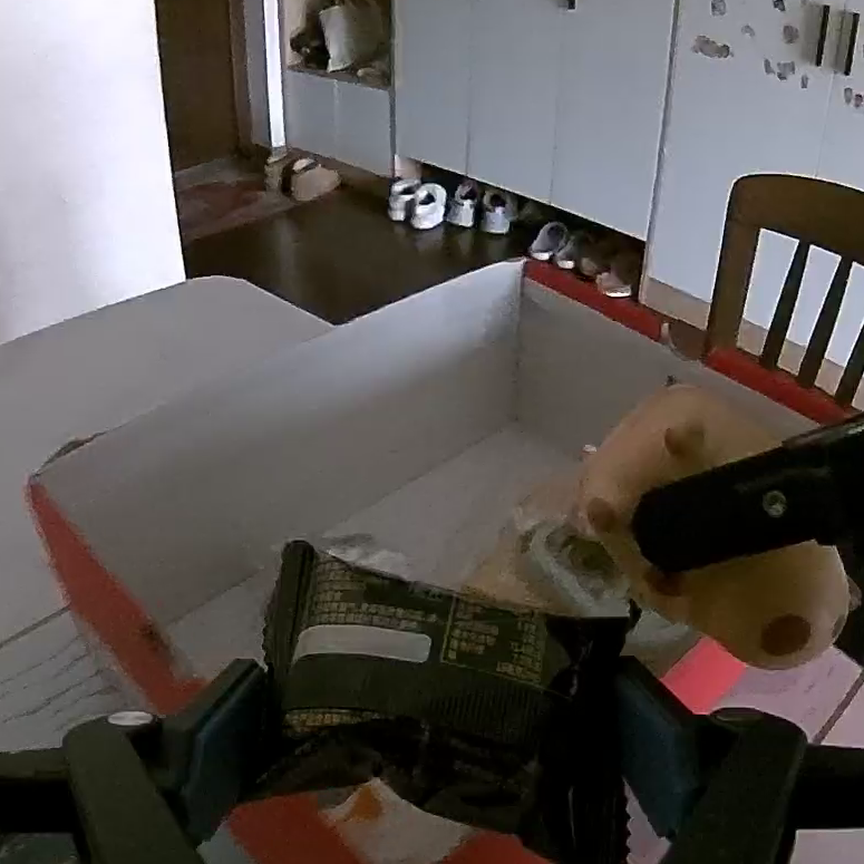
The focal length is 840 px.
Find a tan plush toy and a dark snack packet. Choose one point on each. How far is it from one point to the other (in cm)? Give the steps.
Tan plush toy: at (774, 611), depth ≈ 17.0 cm
Dark snack packet: at (476, 707), depth ≈ 13.4 cm
Gap across the image ≈ 6.7 cm
Depth gap = 17.0 − 13.4 = 3.6 cm
Distance = √(gap across the image² + depth gap²) = √(6.7² + 3.6²) = 7.6 cm
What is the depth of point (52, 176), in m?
1.143
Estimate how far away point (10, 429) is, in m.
0.484
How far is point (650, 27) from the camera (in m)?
1.751
